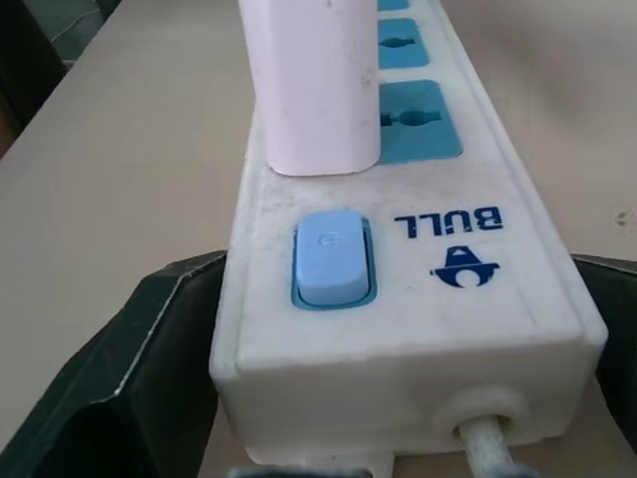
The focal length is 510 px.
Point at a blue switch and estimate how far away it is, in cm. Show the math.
Location: (333, 256)
Edges: (294, 258), (370, 258)
Apparent size = 370 − 294 = 76 px
Physical size ≈ 1.1 cm
Depth = focal length × physical size ÷ apparent size = 510 × 1.1 ÷ 76 = 7.4 cm
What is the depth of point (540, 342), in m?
0.067
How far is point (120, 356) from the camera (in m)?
0.061
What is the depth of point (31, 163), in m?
0.163
